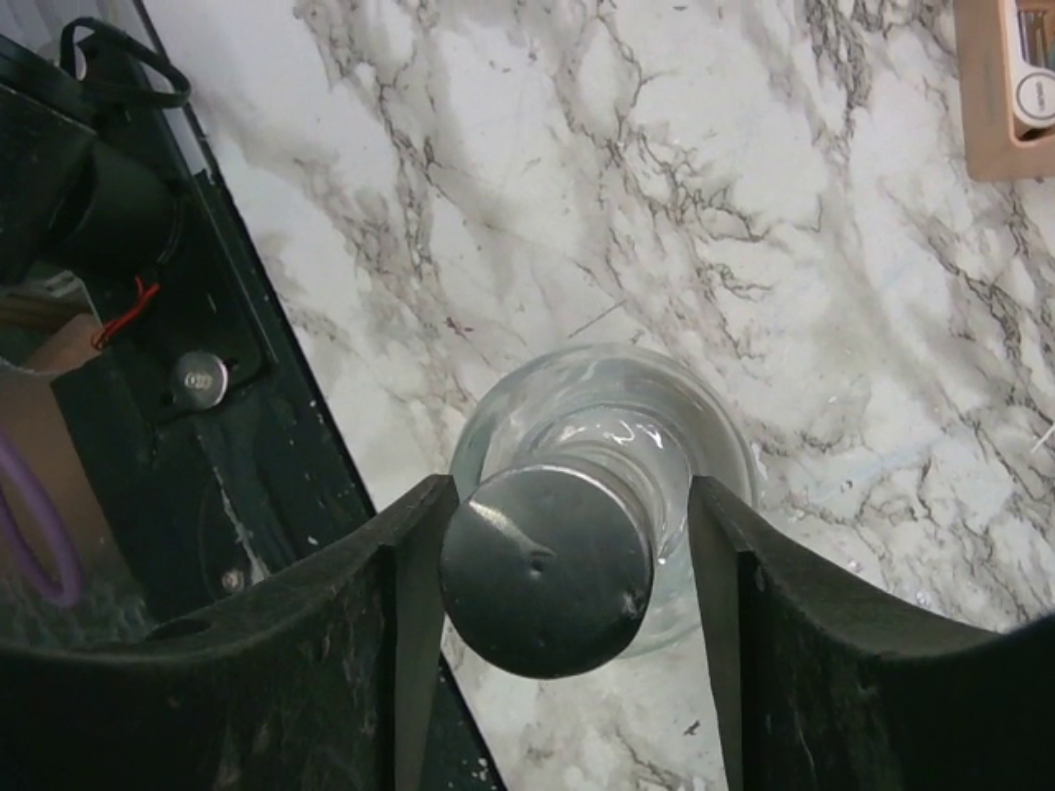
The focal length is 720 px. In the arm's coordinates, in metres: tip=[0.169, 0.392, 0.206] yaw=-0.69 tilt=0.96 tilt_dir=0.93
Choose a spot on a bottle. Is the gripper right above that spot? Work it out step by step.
Bottle: at (564, 493)
Spot straight below the gripper: (575, 490)
Offset right in the image ~ 0.003 m
Offset up in the image ~ 0.001 m
Image right, in the arm's axes = (cos(yaw), sin(yaw)) = (cos(-0.69), sin(-0.69)) = (0.771, -0.637)
Image up, in the arm's axes = (-sin(yaw), cos(yaw)) = (0.637, 0.771)
Move = offset right * image right + offset up * image up = 0.003 * (0.771, -0.637) + 0.001 * (0.637, 0.771) = (0.003, -0.001) m
Goal = tip + move = (0.169, 0.392) + (0.003, -0.001) = (0.172, 0.391) m
Distance to move = sqrt(0.003**2 + (-0.001)**2) = 0.003 m
Lined up (within 0.02 m)? 0.003 < 0.02, so yes
